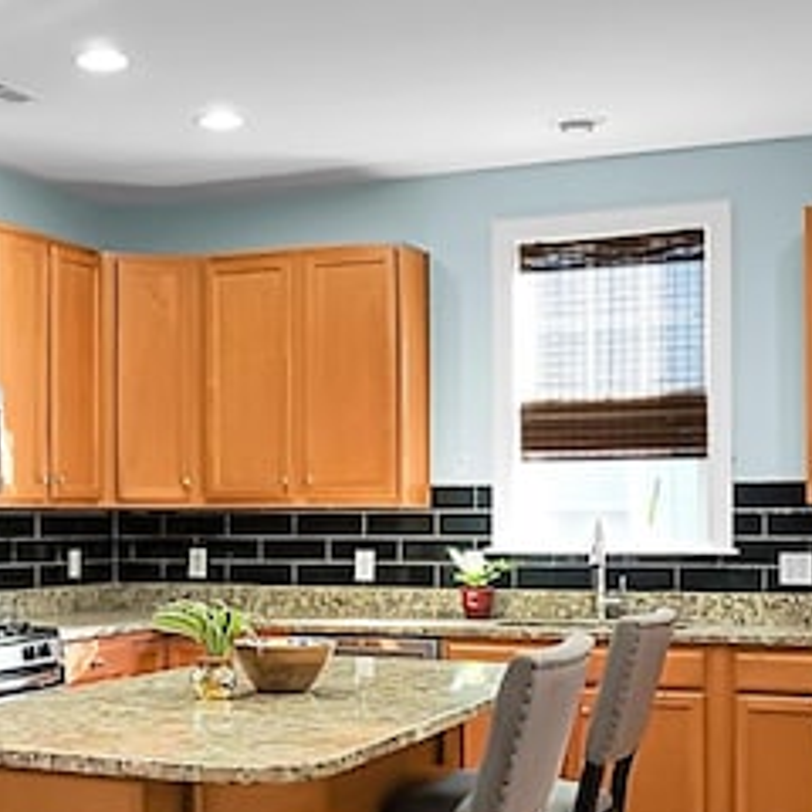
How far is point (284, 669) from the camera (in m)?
3.311
